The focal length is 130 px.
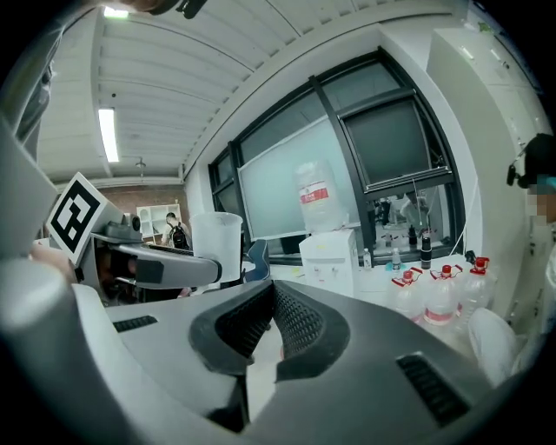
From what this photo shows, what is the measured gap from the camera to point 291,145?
149.7 cm

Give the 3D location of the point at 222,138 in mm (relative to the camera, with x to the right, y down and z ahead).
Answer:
(-965, -1430, 2007)

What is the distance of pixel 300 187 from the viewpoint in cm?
79.3

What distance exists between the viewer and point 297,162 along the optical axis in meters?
1.482

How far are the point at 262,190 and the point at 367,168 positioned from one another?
1347 millimetres

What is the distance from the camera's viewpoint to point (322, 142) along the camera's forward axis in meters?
1.258

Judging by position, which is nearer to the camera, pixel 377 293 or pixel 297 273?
pixel 377 293

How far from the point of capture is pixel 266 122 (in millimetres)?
1751

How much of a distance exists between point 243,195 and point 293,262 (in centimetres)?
133.3

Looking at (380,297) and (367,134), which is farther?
(367,134)

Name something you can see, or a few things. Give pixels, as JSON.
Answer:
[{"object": "cup", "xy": [216, 244]}, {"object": "water dispenser", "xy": [331, 260]}]

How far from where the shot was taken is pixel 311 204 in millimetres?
754

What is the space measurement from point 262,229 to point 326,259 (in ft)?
4.545

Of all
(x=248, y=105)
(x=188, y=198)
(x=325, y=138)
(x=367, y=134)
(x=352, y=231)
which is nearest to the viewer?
(x=352, y=231)

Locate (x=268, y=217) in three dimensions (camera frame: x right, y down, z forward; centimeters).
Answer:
(-13.7, -2.5, 189.6)

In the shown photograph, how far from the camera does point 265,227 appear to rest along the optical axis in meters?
1.950

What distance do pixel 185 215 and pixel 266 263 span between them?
9.277 ft

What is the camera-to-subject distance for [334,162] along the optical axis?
122.7 cm
